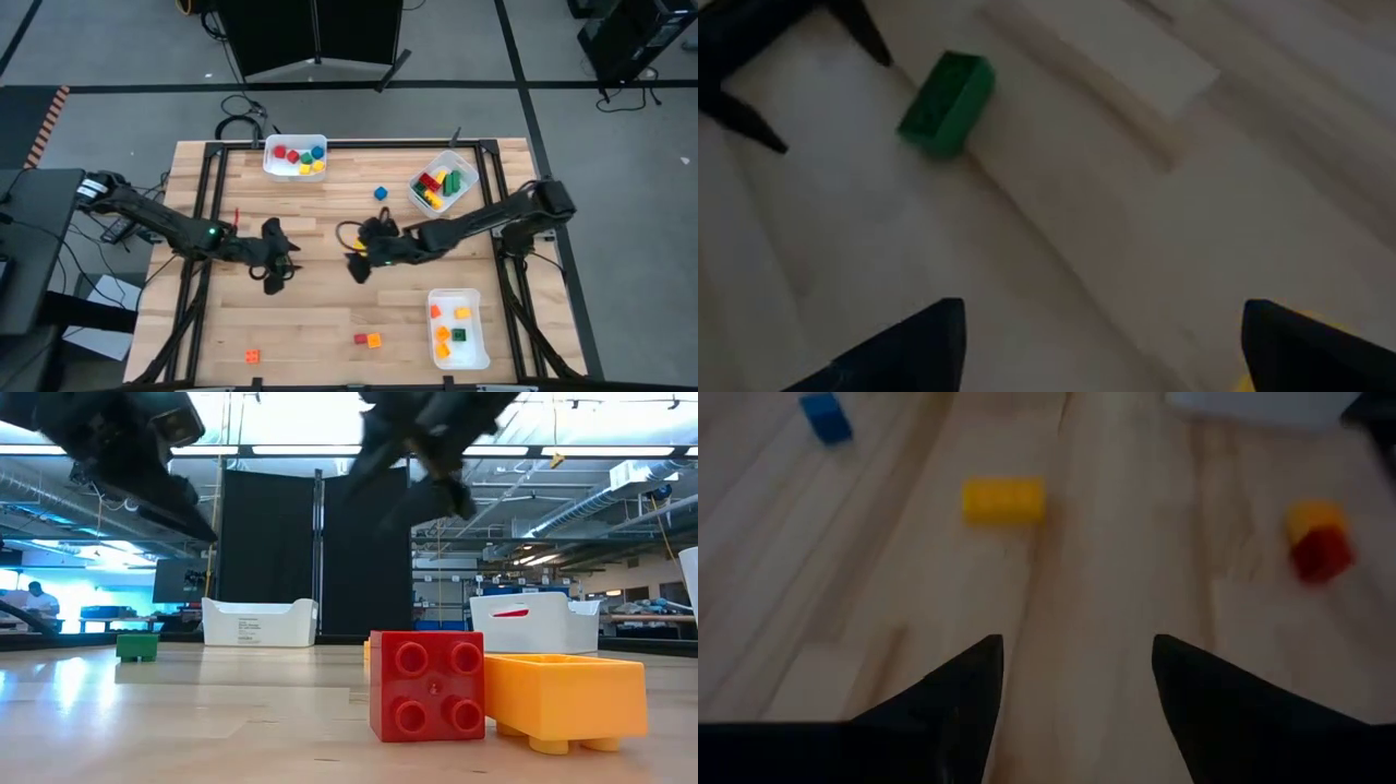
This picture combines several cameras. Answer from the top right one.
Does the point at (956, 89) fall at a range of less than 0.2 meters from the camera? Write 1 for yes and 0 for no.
0

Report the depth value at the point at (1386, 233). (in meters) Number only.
0.22

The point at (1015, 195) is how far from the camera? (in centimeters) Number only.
30

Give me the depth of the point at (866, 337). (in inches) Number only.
11

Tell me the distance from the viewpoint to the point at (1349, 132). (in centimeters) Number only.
25

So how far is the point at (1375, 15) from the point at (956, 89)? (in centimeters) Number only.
24

